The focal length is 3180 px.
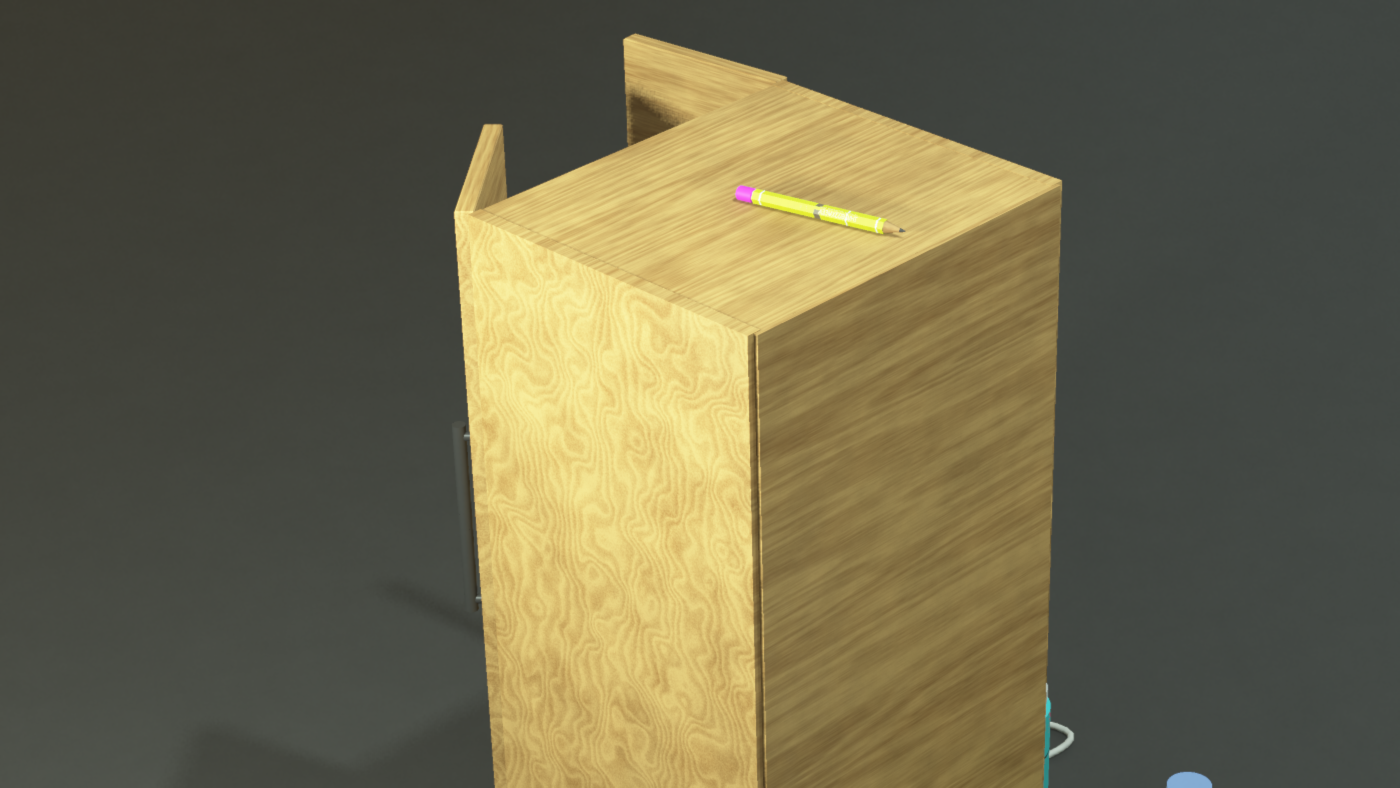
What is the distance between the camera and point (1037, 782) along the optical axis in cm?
248.4

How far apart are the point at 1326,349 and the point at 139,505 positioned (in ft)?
4.124

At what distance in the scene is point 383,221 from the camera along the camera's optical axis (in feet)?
12.246

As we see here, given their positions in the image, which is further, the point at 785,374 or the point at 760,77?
the point at 760,77

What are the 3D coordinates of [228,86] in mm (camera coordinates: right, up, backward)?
(-608, 397, -4101)

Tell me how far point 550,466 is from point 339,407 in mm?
1108

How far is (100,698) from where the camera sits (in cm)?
286.9

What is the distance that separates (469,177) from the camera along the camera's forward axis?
7.481 feet

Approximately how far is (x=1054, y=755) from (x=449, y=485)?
29.25 inches

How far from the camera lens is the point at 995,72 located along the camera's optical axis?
4.073 m

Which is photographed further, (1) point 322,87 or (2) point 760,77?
(1) point 322,87

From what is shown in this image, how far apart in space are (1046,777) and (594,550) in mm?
535

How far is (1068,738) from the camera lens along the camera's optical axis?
2.764m

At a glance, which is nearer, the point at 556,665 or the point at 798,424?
the point at 798,424

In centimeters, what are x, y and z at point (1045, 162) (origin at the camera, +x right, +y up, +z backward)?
(41.6, 27.9, -382.8)

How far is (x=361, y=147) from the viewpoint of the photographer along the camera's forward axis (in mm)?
3921

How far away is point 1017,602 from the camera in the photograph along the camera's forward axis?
2.379 m
